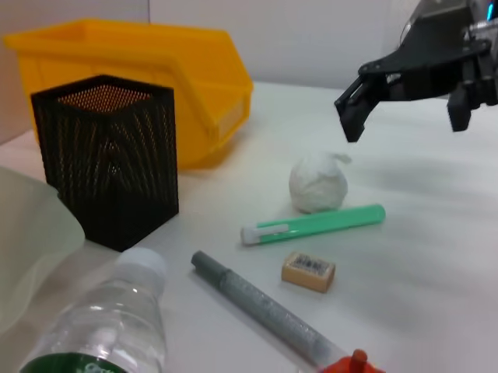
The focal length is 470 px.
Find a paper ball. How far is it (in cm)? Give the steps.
Location: (318, 184)
Endpoints: (289, 180), (347, 185)
Size in pixels = √((347 - 289)² + (185 - 180)²) = 58 px
True size ≈ 4.8 cm
Distance = focal length · true size / size in pixels = 470 · 4.8 / 58 = 38.9 cm
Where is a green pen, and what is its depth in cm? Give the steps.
Location: (313, 224)
Endpoints: (311, 214), (314, 234)
Size in pixels = √((314 - 311)² + (234 - 214)²) = 20 px
True size ≈ 1.6 cm
Distance = focal length · true size / size in pixels = 470 · 1.6 / 20 = 37.6 cm
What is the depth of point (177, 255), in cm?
35.3
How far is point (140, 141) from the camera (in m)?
0.34
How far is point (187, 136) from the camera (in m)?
0.46
